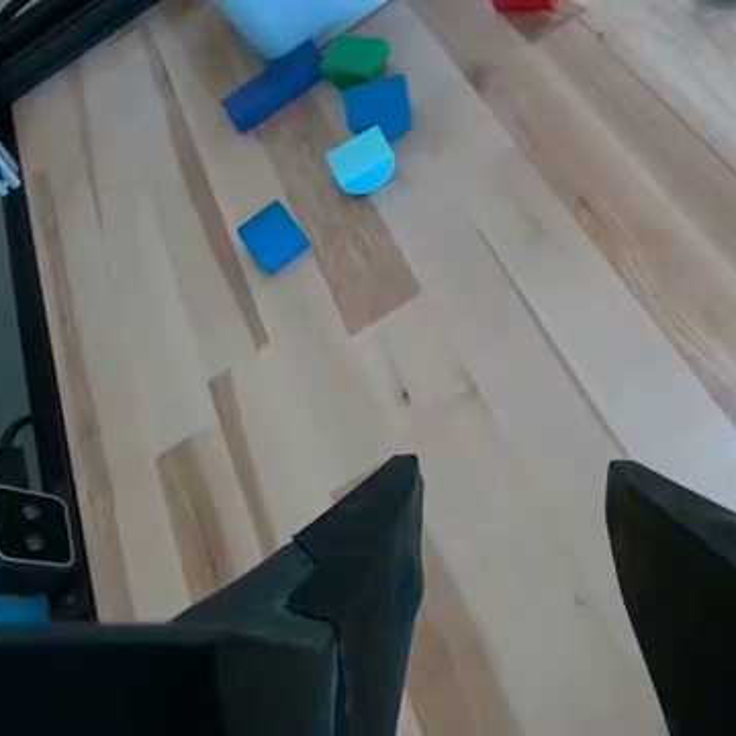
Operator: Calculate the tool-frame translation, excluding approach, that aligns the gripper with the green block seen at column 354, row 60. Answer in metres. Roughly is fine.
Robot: Left: 0.07 metres, up: 0.09 metres.
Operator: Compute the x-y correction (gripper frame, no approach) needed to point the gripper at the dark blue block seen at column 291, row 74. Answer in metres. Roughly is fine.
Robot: Left: 0.12 metres, up: 0.09 metres.
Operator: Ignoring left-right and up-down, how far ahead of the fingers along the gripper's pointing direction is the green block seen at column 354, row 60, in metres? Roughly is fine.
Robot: Roughly 0.37 metres.
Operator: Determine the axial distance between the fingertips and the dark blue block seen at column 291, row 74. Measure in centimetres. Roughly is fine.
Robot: Roughly 39 centimetres.
